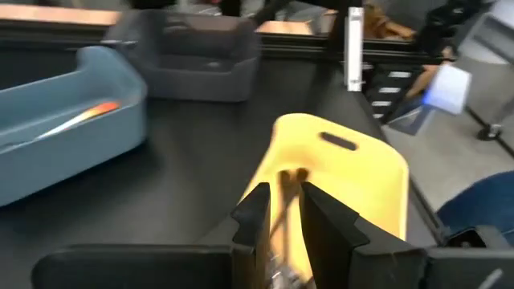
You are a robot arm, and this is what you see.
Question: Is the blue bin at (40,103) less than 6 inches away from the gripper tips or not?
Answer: no

